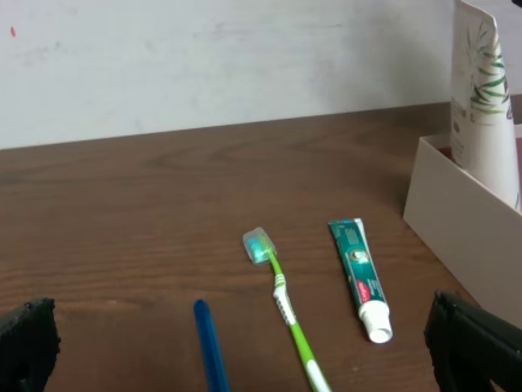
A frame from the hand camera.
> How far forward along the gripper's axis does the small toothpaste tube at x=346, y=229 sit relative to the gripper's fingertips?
238 mm.
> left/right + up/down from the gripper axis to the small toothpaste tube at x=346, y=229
Right: 106 mm, down: 133 mm.
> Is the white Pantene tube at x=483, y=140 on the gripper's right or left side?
Right.
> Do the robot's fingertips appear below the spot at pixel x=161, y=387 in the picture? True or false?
False.
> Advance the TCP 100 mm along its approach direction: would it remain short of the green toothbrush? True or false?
True.
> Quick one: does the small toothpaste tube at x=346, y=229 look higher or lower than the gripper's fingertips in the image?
Higher.
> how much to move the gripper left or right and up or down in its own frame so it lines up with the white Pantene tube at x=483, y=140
Right: 184 mm, down: 28 mm.
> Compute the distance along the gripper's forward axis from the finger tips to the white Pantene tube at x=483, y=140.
198 mm.
